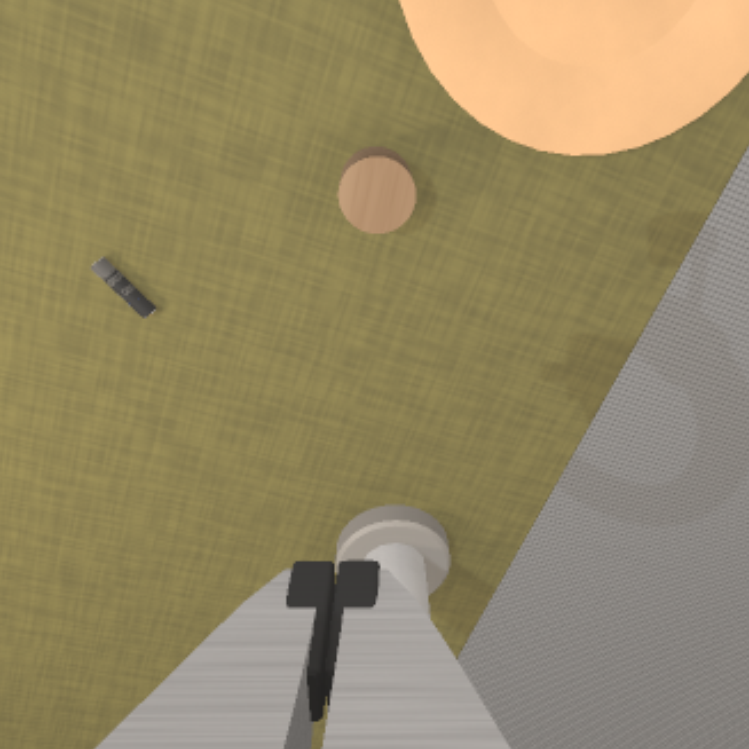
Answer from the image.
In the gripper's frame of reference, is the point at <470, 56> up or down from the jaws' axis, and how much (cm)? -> up 6.6
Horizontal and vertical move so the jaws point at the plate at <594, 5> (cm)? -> right 11.7, then up 9.1
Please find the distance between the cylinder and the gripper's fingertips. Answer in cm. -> 26.9
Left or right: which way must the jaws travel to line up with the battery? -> left
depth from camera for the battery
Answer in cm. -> 38.2
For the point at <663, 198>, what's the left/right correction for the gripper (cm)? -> right 17.6
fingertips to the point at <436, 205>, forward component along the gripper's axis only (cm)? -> 30.7
